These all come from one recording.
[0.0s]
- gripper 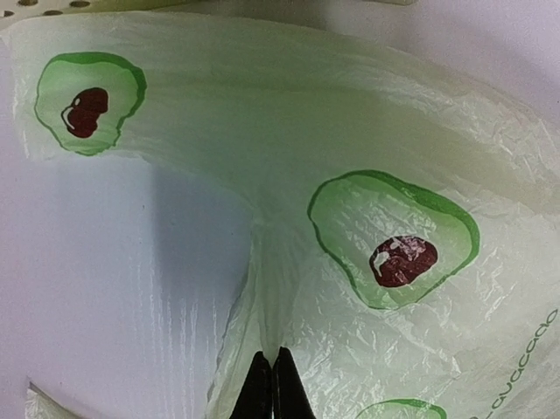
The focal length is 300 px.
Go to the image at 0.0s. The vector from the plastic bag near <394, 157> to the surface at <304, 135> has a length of 35 mm.
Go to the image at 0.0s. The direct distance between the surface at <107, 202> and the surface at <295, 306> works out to 93 mm.
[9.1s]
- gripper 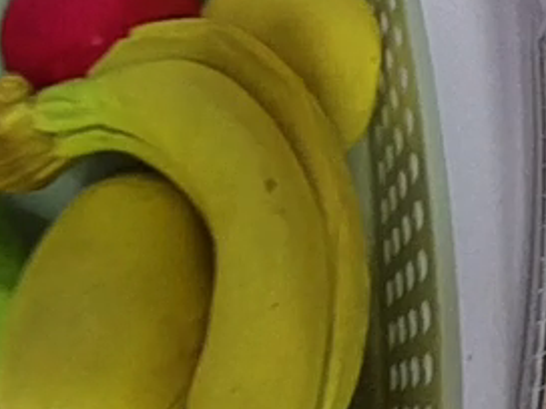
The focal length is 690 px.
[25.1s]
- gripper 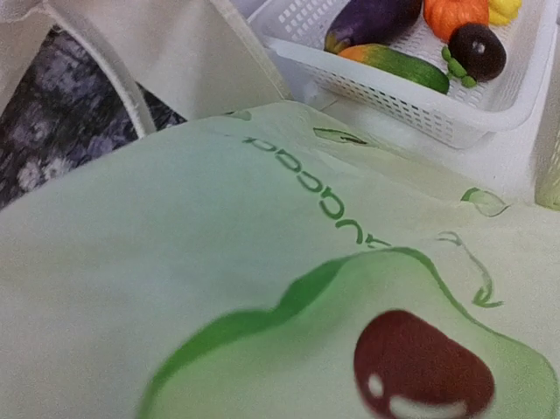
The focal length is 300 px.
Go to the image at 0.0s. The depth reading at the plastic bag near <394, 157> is 108 mm.
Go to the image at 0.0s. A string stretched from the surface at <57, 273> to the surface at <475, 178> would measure 205 mm.
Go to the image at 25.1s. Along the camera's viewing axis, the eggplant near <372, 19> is 269 mm out.
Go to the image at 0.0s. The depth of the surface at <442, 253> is 113 mm.
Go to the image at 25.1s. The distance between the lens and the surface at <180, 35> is 186 mm.
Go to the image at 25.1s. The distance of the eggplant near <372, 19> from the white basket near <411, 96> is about 162 mm.
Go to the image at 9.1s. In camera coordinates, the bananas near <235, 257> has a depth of 161 mm.
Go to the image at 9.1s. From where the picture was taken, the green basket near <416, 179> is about 206 mm away.
